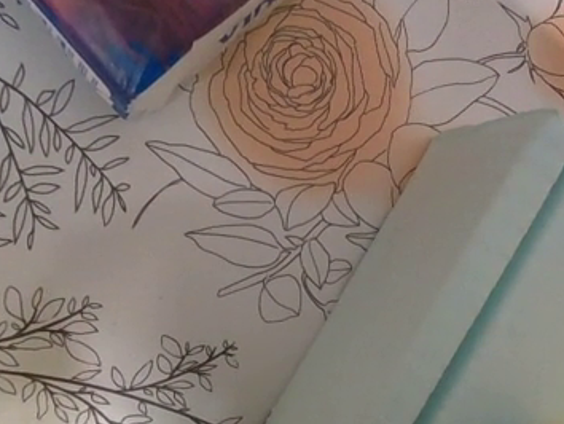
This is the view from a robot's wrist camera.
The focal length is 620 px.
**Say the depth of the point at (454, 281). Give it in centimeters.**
8.4 centimeters, roughly.

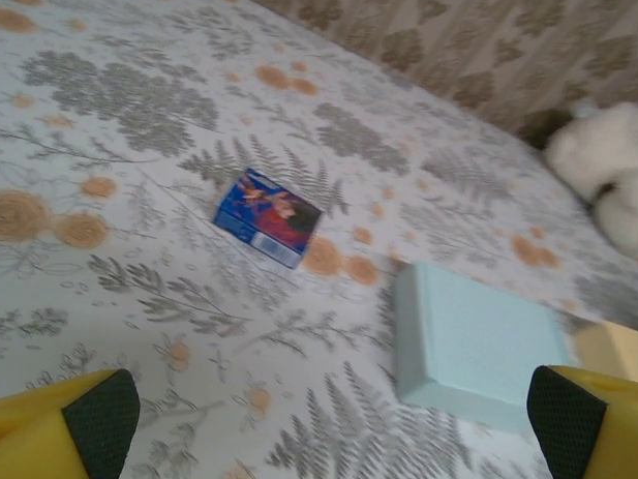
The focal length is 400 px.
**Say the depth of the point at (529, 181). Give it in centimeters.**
60.5 centimeters, roughly.

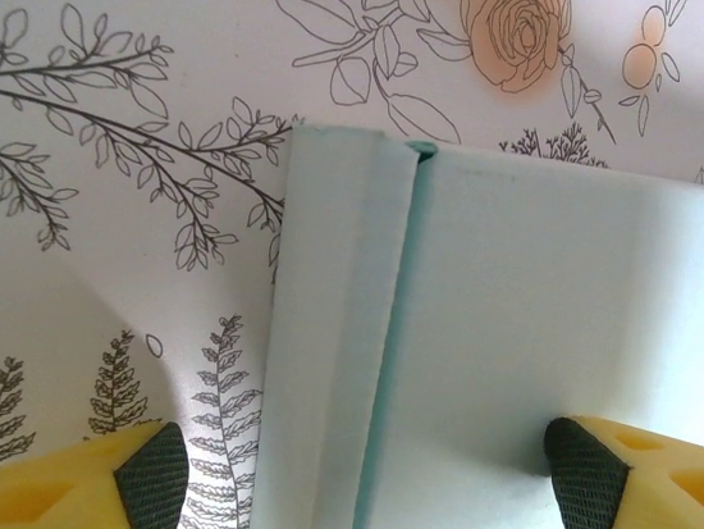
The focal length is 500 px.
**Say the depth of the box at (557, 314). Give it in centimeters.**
8.3 centimeters, roughly.

